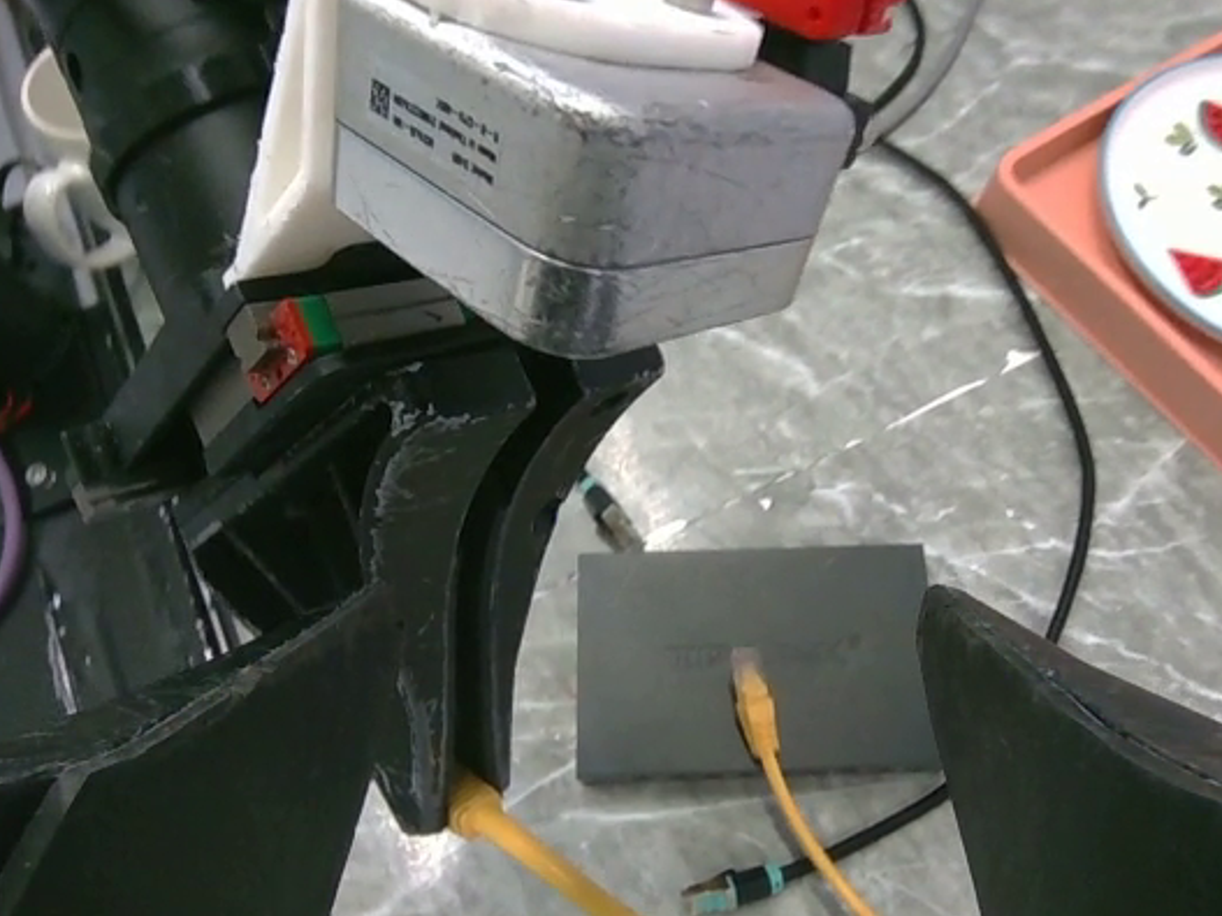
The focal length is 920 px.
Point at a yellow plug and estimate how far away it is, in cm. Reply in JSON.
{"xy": [754, 696], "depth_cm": 39.3}
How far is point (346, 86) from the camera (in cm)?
9.4
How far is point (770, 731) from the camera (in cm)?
38.6
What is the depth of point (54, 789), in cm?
7.1
